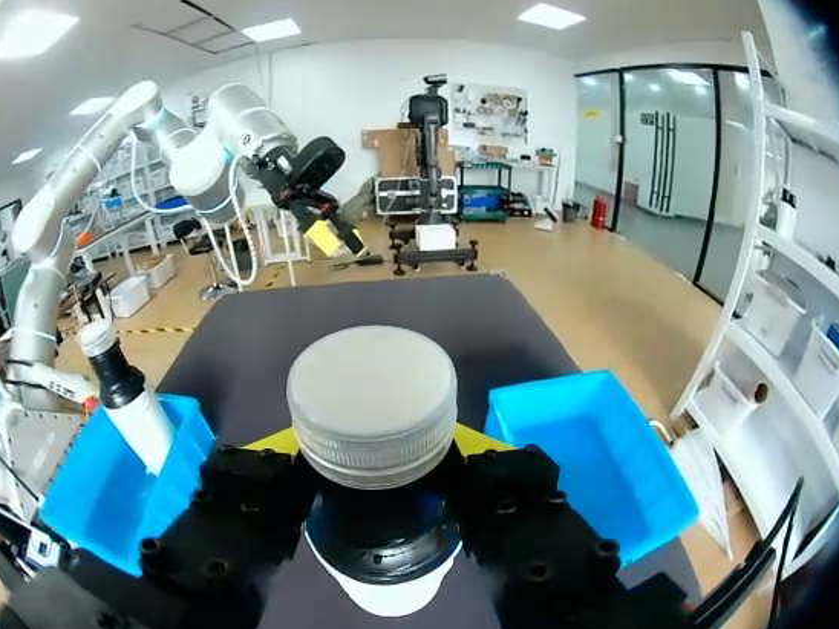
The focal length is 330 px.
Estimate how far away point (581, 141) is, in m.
3.785
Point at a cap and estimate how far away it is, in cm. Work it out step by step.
Pixel: (374, 395)
Edges: (288, 408), (457, 408)
Apparent span = 457 − 288 = 169 px
Physical span ≈ 4.2 cm
Distance from the camera = focal length × physical span ÷ apparent span = 330 × 4.2 ÷ 169 = 8.2 cm
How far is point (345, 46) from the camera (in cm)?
311.8
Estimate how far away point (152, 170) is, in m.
3.236
